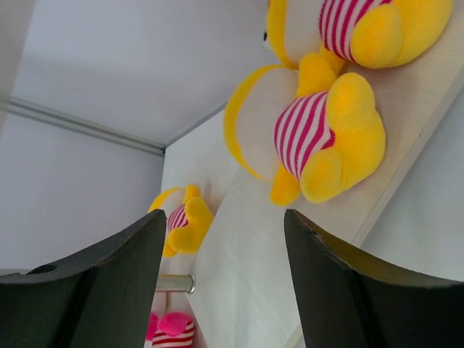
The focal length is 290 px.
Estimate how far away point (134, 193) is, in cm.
80.0
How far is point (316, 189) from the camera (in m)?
0.217
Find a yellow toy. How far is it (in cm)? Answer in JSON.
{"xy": [374, 34], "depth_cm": 20.5}
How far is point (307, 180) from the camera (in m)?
0.219
